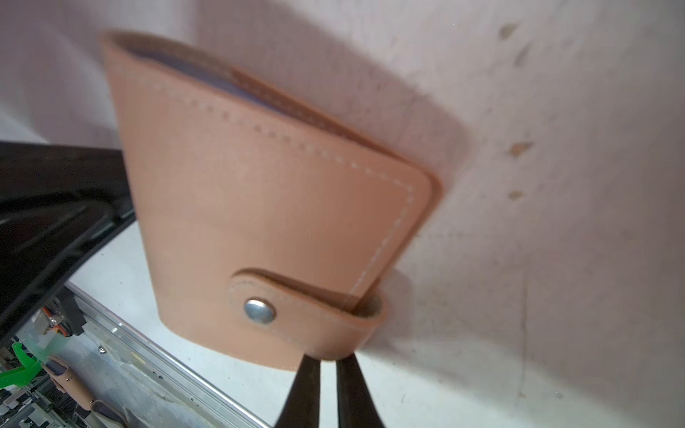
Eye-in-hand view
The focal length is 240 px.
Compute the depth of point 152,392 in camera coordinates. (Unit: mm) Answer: It's 269 mm away.
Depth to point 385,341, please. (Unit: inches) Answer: Estimated at 3.7 in.
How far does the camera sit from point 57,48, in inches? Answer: About 3.4 in.
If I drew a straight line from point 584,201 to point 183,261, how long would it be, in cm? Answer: 10.6 cm
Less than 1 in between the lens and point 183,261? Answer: nope
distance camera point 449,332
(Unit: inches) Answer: The depth is 3.2 in.
